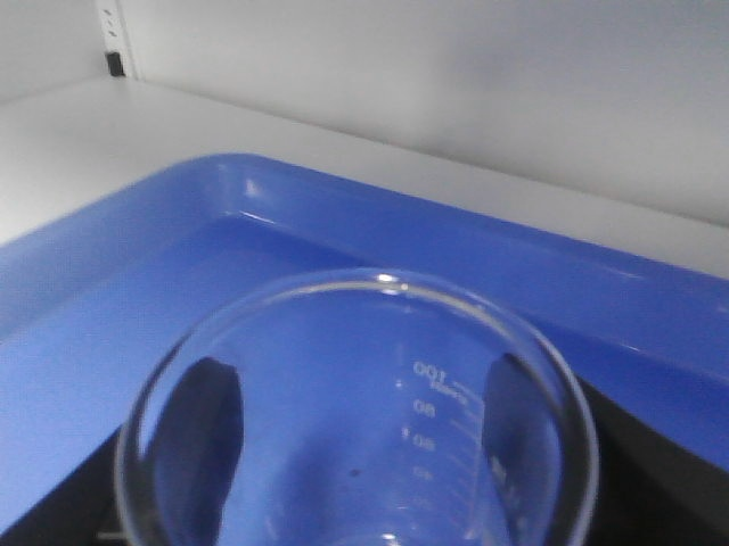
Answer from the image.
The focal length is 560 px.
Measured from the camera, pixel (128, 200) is 26.3 centimeters away.
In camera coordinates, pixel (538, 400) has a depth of 9.0 centimeters.
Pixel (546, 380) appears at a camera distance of 9.0 centimeters.
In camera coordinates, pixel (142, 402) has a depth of 8.5 centimeters.
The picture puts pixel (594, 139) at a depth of 33.2 centimeters.
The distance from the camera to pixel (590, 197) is 34.9 centimeters.
